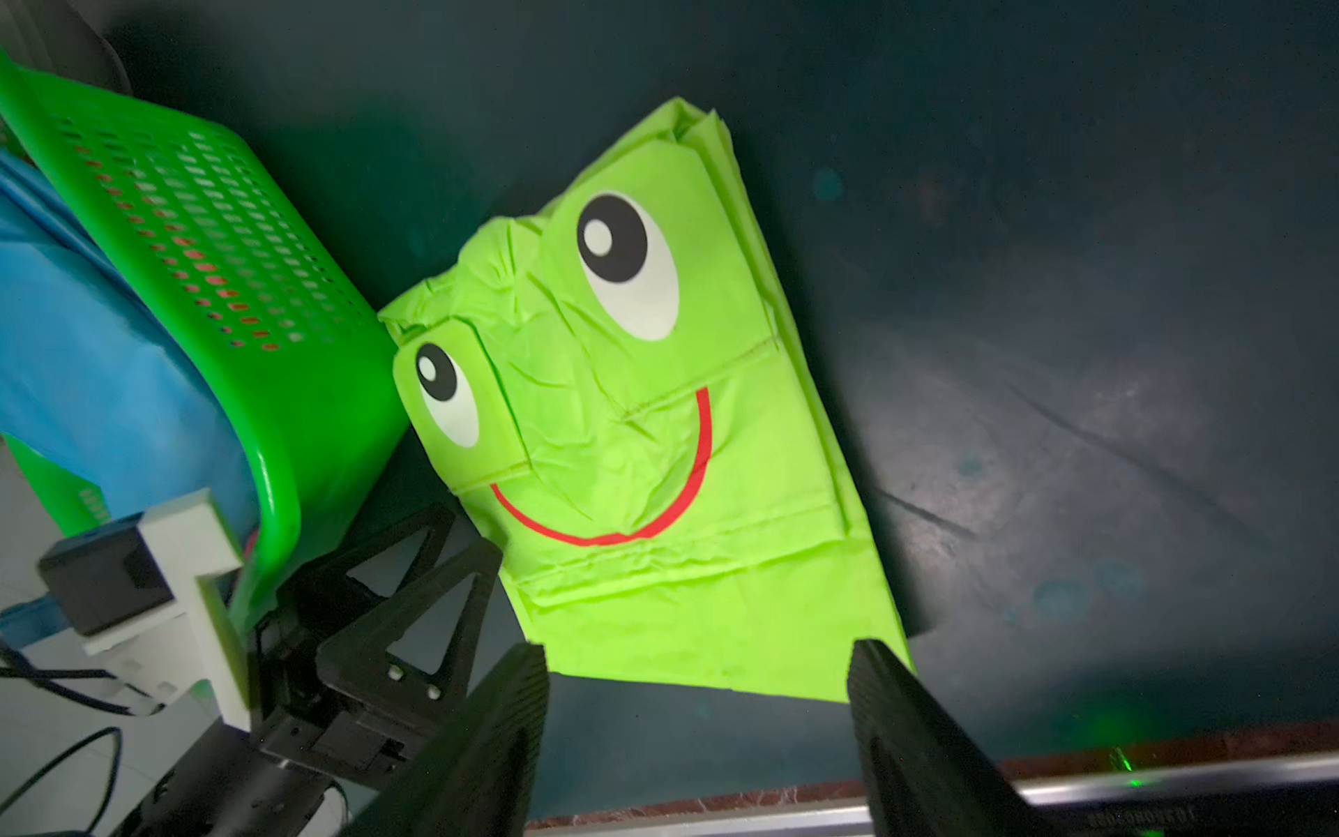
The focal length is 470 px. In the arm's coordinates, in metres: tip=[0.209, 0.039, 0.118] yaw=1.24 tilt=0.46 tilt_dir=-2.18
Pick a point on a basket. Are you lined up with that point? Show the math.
Basket: pixel (217, 240)
Where the gripper would land: (787, 479)
Offset right in the picture ~ -0.264 m
Offset up in the picture ~ 0.077 m
Picture right, in the arm's axes = (cos(yaw), sin(yaw)) = (cos(1.24), sin(1.24)) = (0.325, 0.946)
Picture up, in the arm's axes = (-sin(yaw), cos(yaw)) = (-0.946, 0.325)
Move = offset right * picture right + offset up * picture up = -0.264 * (0.325, 0.946) + 0.077 * (-0.946, 0.325) = (-0.159, -0.225) m
New position = tip + move = (0.209, 0.039) + (-0.159, -0.225) = (0.050, -0.186) m
Distance to move = sqrt((-0.159)**2 + (-0.225)**2) = 0.276 m
Lined up (within 0.02 m)? 0.276 >= 0.02, so no
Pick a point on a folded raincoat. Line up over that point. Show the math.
Folded raincoat: pixel (651, 448)
Where the gripper would land: (787, 479)
Offset right in the picture ~ -0.057 m
Offset up in the picture ~ 0.002 m
Picture right, in the arm's axes = (cos(yaw), sin(yaw)) = (cos(1.24), sin(1.24)) = (0.325, 0.946)
Picture up, in the arm's axes = (-sin(yaw), cos(yaw)) = (-0.946, 0.325)
Move = offset right * picture right + offset up * picture up = -0.057 * (0.325, 0.946) + 0.002 * (-0.946, 0.325) = (-0.020, -0.053) m
New position = tip + move = (0.209, 0.039) + (-0.020, -0.053) = (0.189, -0.014) m
Distance to move = sqrt((-0.020)**2 + (-0.053)**2) = 0.057 m
Already lined up (within 0.02 m)? 0.057 >= 0.02, so no
